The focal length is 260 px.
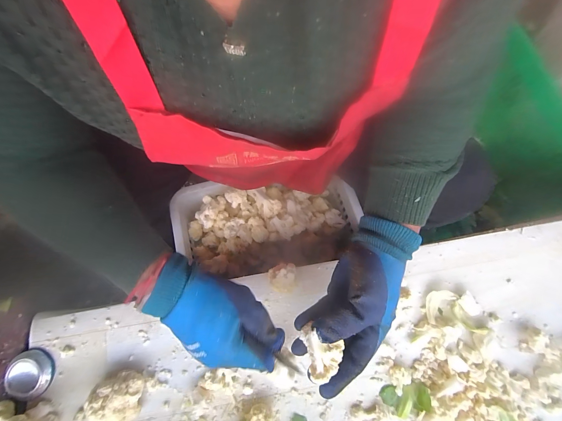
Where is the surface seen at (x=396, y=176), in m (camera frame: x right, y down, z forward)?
(0.134, -0.039, 0.311)

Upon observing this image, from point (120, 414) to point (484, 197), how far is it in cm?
55.9

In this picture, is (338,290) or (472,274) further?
(472,274)

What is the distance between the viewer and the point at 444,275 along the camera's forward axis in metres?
0.44

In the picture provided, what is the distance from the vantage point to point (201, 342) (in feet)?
0.82

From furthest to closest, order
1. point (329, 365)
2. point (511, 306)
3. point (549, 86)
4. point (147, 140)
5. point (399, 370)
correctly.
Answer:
point (549, 86) → point (511, 306) → point (399, 370) → point (329, 365) → point (147, 140)

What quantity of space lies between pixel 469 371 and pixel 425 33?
45.0 centimetres

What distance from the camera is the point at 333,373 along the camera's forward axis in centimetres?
29.1

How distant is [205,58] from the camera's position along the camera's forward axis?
18.4 cm

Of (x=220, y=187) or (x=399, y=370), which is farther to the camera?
(x=220, y=187)

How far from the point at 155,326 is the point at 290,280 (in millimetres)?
212

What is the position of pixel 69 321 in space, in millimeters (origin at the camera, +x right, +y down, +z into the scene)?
(-317, 167, 386)

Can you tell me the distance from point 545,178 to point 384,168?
2.187 ft

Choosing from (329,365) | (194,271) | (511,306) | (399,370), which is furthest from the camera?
(511,306)

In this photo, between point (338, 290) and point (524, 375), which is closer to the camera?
point (338, 290)

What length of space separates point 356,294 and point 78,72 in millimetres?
302

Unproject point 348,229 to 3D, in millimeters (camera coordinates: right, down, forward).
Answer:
(149, 42, 591)

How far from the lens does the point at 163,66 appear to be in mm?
175

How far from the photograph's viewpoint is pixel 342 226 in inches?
23.23

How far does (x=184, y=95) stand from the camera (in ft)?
0.64

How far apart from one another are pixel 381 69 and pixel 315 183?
341 millimetres

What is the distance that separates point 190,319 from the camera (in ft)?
0.81

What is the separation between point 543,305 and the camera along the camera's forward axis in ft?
1.42
